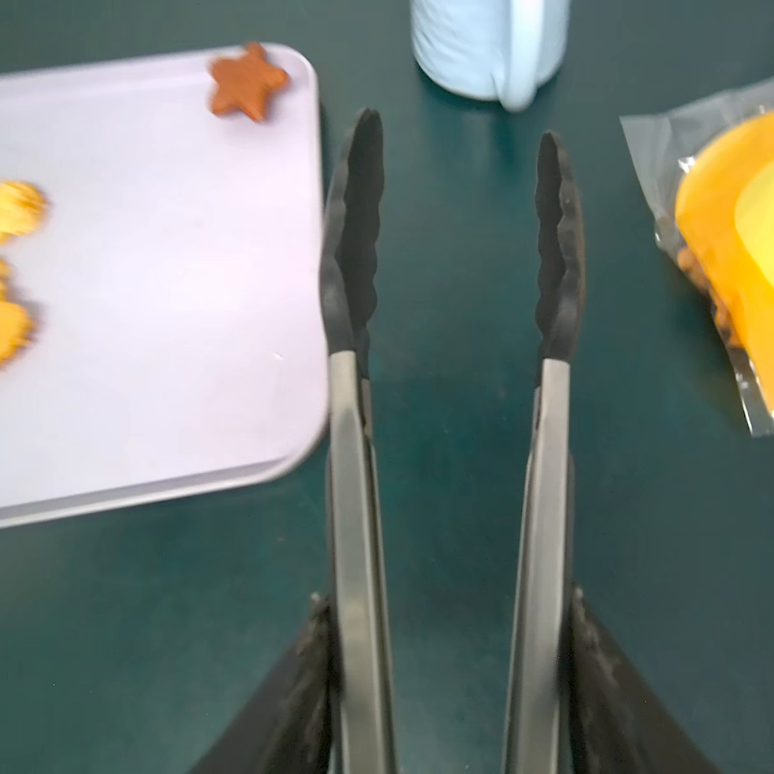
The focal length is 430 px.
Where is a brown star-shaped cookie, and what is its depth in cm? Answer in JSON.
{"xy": [248, 79], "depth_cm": 27.8}
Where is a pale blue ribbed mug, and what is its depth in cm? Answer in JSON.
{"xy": [489, 46], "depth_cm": 26.3}
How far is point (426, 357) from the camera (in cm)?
21.8
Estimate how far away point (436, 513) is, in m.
0.190
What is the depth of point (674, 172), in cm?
25.5
